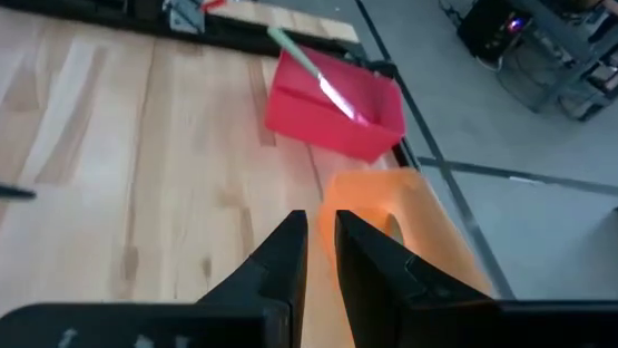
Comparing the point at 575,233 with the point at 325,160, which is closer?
the point at 325,160

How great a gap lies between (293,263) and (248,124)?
0.425 metres

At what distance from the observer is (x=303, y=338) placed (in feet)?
1.082

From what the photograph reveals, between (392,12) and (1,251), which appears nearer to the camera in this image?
(1,251)

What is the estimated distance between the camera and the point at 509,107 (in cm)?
284.9

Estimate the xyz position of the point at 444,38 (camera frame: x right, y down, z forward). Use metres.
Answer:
(1.230, -1.228, 3.332)

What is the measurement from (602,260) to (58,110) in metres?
2.534

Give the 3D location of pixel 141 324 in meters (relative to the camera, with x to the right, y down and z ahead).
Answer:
(-0.016, 0.014, 0.034)

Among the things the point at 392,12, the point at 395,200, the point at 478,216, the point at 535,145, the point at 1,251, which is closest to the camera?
the point at 1,251

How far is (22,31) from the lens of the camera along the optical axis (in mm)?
443

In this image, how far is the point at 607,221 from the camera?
2.289 meters

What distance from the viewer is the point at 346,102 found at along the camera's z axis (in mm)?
536

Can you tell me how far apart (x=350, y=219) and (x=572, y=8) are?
422.0 centimetres

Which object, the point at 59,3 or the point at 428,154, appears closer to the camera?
the point at 59,3

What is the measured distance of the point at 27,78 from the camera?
401mm

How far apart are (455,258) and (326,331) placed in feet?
0.516

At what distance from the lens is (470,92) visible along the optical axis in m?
2.784

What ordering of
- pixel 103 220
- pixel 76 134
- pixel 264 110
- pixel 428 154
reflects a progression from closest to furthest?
pixel 103 220, pixel 76 134, pixel 264 110, pixel 428 154

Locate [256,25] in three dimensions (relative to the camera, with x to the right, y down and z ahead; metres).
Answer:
(-0.089, -0.251, 0.607)

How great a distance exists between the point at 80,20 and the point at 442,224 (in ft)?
1.785

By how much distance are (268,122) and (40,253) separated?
28.6 centimetres

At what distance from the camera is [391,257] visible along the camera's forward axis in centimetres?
7.8

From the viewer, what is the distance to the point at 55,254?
0.974 feet
